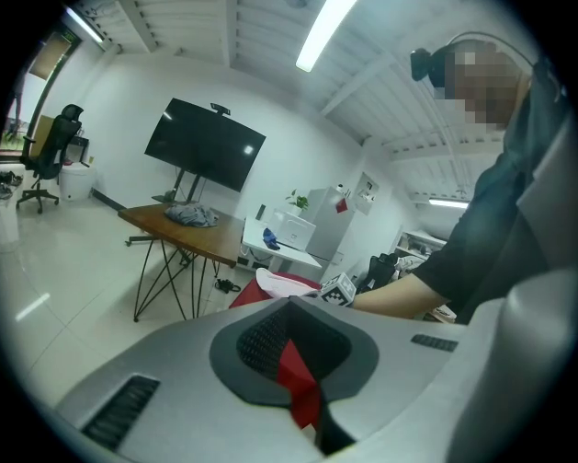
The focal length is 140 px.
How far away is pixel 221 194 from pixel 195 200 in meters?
0.369

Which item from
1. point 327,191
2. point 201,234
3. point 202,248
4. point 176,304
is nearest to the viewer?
point 202,248

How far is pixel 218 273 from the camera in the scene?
154.7 centimetres

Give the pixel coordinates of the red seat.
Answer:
[247, 293]

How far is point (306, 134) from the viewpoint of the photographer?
5.827ft

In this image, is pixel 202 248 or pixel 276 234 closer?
pixel 202 248

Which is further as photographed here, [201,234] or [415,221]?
[415,221]

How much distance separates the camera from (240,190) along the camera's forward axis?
140.9cm

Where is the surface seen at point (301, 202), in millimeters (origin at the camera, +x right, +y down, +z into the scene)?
(118, -262, 1248)

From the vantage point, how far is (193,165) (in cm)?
117.1

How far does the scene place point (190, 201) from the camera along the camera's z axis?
1.318 metres

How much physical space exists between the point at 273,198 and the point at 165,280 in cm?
159.2

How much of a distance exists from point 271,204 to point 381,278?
208.5cm

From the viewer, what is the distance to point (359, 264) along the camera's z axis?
2474 mm

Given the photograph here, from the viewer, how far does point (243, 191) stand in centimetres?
175.9

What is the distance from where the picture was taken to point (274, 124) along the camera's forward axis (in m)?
1.626

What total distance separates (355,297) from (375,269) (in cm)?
222.8

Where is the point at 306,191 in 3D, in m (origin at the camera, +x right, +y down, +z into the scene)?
(0.258, -0.586, 1.989)
